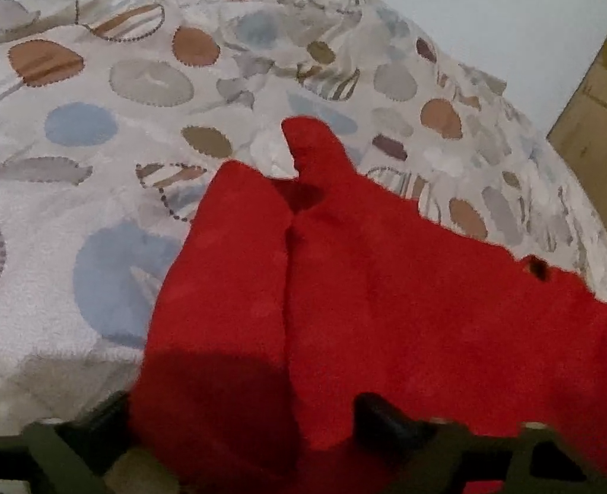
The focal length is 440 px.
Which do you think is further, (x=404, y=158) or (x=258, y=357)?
(x=404, y=158)

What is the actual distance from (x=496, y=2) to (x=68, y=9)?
139.6 cm

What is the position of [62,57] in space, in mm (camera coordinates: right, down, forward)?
(-184, -157, 289)

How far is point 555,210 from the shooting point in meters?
0.568

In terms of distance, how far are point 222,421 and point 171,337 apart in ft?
0.119

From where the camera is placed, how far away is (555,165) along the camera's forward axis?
2.140ft

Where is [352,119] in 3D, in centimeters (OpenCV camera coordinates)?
(5.2, -13.1, 43.8)

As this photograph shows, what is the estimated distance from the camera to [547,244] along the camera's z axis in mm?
489

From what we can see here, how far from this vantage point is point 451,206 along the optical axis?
393 millimetres

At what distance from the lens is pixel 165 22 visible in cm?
37.2

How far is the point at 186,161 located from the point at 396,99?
0.314 metres

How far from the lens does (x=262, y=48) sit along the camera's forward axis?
1.448ft

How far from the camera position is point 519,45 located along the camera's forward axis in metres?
1.293

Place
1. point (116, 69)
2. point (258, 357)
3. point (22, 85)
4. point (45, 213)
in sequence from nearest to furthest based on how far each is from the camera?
point (258, 357)
point (45, 213)
point (22, 85)
point (116, 69)

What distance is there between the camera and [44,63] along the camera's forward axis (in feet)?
0.904

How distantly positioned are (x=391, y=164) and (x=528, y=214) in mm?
238

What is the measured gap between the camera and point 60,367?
0.148 meters

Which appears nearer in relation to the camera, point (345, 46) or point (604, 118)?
point (345, 46)

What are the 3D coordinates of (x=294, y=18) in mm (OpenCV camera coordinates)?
(-4, -268, 468)

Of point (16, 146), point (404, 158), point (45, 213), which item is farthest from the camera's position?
point (404, 158)

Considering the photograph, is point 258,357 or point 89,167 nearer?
point 258,357

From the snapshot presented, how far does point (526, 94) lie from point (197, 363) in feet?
5.363

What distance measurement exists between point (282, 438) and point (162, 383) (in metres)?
0.044
